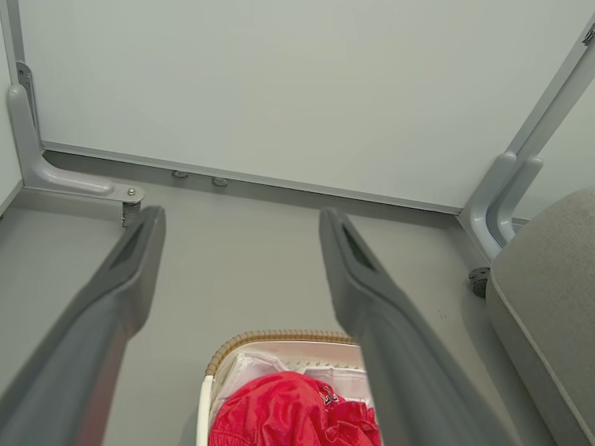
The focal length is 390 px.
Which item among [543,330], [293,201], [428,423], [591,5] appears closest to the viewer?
[428,423]

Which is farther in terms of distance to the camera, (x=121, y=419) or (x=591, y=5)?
(x=591, y=5)

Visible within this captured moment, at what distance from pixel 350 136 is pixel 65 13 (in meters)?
0.589

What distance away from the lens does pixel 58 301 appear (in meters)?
0.582

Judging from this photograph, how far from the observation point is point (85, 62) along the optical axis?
2.209ft

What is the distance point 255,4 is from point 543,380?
746mm

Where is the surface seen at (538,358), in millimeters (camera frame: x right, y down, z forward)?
(356, 203, 625)

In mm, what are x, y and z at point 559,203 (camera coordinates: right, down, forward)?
(411, -30, 673)

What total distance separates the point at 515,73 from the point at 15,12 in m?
0.925

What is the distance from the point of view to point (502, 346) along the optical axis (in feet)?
2.562

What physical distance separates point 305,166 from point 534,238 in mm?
435

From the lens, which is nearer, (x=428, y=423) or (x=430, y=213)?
(x=428, y=423)

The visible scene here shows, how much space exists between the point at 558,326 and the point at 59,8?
942mm

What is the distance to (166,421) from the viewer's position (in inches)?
19.72

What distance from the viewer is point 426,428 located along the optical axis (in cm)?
6.6

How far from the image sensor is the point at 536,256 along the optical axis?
2.176ft

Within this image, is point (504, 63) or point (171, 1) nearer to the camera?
point (171, 1)

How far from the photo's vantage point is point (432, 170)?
917mm

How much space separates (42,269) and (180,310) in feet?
0.848

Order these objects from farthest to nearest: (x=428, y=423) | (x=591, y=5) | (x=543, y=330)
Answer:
(x=591, y=5) > (x=543, y=330) > (x=428, y=423)

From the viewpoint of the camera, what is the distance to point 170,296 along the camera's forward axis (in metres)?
0.656

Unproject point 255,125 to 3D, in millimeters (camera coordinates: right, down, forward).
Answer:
(-85, -201, 796)

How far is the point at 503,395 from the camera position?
2.287ft
